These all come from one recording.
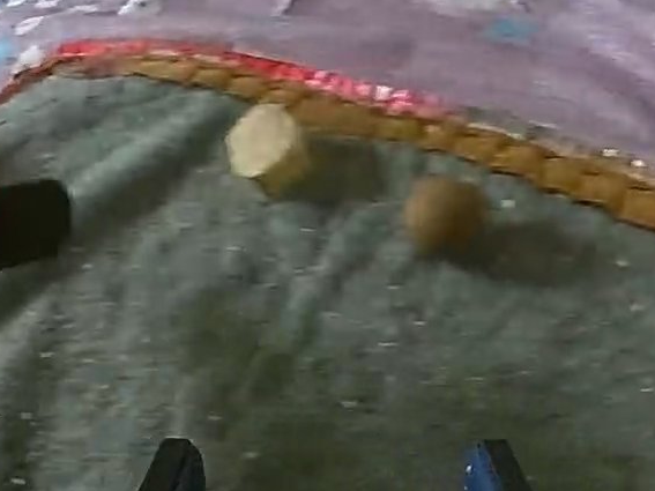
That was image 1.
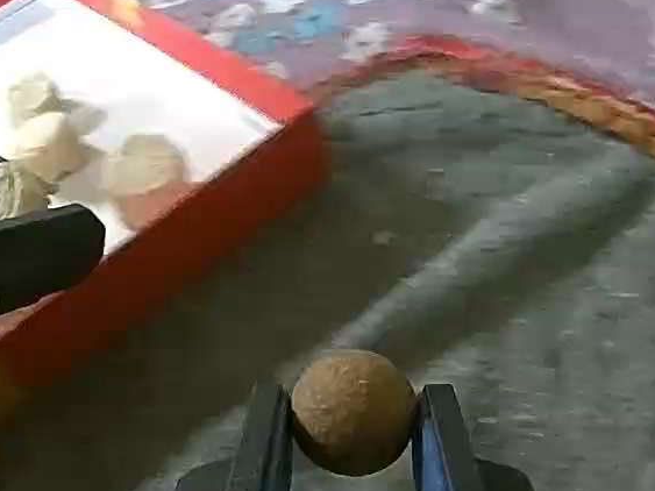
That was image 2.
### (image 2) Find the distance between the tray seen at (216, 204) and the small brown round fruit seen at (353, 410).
approximately 0.115 meters

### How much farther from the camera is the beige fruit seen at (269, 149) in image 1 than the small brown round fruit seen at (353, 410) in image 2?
0.096 meters

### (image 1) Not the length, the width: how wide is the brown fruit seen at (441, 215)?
approximately 0.021 meters

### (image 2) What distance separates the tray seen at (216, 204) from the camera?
approximately 0.211 meters

